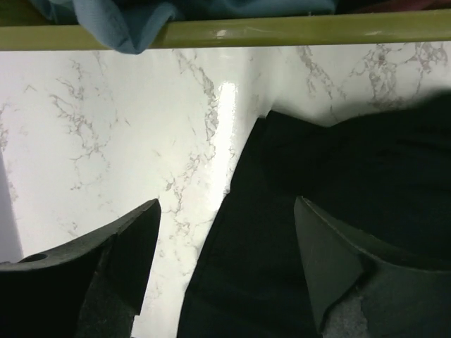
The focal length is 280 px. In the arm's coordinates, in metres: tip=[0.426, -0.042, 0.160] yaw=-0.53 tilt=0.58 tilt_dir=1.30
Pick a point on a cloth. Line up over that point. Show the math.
Cloth: pixel (125, 24)
Going straight down, the gripper lands at: (250, 145)
Offset right in the image ~ -0.026 m
Offset up in the image ~ 0.081 m
Image right, in the arm's axes = (cos(yaw), sin(yaw)) = (cos(-0.53), sin(-0.53)) = (0.863, -0.506)
Image up, in the arm's axes = (-sin(yaw), cos(yaw)) = (0.506, 0.863)
Move = offset right * image right + offset up * image up = -0.026 * (0.863, -0.506) + 0.081 * (0.506, 0.863) = (0.019, 0.083) m
Goal = tip + move = (0.426, -0.042) + (0.019, 0.083) = (0.445, 0.041) m
Distance to move = sqrt(0.019**2 + 0.083**2) = 0.085 m
Lined up to begin with (within 0.02 m)? 0.085 >= 0.02, so no
